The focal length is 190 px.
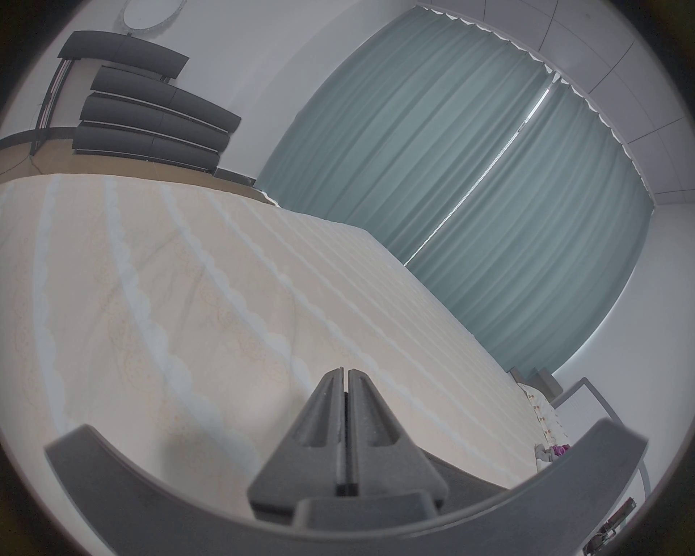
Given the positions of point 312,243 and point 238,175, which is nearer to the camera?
point 312,243

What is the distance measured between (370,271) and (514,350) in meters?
1.525

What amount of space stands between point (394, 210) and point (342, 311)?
1230mm

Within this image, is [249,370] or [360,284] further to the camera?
[360,284]

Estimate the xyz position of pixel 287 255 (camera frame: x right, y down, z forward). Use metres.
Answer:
(-0.092, -0.034, 0.280)

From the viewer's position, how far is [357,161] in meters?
1.345

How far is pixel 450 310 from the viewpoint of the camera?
1264 mm

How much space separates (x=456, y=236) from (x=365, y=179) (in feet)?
2.635

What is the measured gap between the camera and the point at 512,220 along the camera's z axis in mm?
1000

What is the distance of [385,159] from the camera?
1.266 m

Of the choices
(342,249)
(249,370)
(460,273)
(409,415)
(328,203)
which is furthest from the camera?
(328,203)

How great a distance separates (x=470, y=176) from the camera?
1.063 meters

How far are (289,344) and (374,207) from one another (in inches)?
53.66

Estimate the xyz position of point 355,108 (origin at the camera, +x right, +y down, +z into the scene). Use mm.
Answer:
(69, -1435, 1251)

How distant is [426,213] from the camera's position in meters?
1.229

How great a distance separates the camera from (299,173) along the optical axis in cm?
154.0

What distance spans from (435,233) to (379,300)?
3.501ft

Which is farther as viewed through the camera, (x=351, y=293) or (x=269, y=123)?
(x=269, y=123)

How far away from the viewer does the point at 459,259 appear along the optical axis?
1.191 m

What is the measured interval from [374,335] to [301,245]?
208mm

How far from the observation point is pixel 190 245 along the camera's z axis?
6.27 inches

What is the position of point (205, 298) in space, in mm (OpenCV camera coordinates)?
(-119, 18, 133)

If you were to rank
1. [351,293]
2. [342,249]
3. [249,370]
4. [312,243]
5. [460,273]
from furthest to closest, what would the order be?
[460,273], [342,249], [312,243], [351,293], [249,370]
